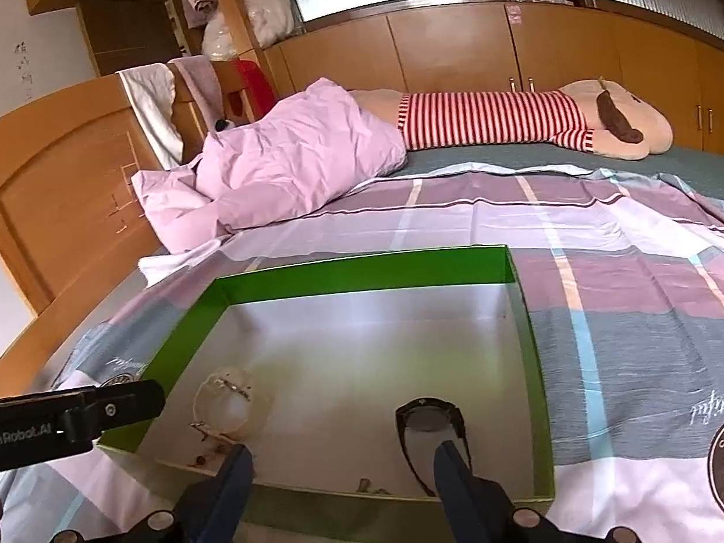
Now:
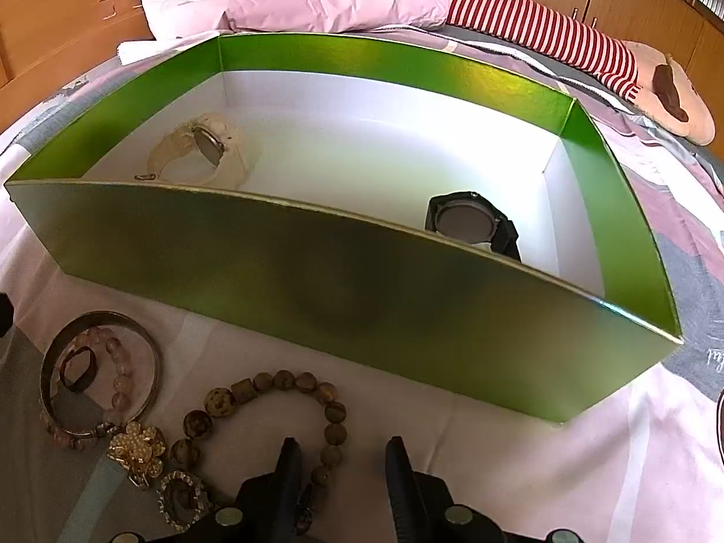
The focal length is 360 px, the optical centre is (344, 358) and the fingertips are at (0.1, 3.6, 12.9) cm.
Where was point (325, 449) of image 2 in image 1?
out of view
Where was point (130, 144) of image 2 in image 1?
[178, 394]
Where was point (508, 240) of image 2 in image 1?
[458, 424]
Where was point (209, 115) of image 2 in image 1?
[229, 371]
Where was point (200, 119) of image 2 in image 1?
[224, 374]
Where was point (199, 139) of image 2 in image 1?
[227, 385]
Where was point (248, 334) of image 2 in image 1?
[290, 534]
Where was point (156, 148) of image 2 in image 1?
[198, 395]
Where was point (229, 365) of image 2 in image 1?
out of view
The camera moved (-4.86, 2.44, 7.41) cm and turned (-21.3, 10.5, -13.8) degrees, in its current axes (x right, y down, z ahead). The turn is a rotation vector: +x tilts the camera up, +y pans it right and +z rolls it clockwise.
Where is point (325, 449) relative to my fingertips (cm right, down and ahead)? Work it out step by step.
Match in image 1: out of view, so can't triangulate
Depth by eye: about 12.3 cm
Right of the camera = (x - centre x) * depth / focal length = (325 - 344) * 12.3 / 360 = -0.6 cm
Down from the camera = (y - centre y) * depth / focal length = (449 - 358) * 12.3 / 360 = 3.1 cm
From the fingertips = (right, down, depth) - fingertips = (-0.6, 3.1, 12.3) - (0.1, 3.6, 12.9) = (-0.7, -0.5, -0.6) cm
Between the fingers? yes
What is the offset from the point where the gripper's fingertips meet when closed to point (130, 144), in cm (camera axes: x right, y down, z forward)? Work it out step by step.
Match in image 1: (178, 394)
Lens distortion: too large to triangulate
Depth by eye: about 16.7 cm
Right of the camera: about -13.5 cm
Down from the camera: about -13.5 cm
From the fingertips = (right, down, depth) - fingertips = (-13.5, -13.5, 16.7) - (0.1, 3.6, 12.9) = (-13.6, -17.1, 3.8) cm
Between the fingers? no
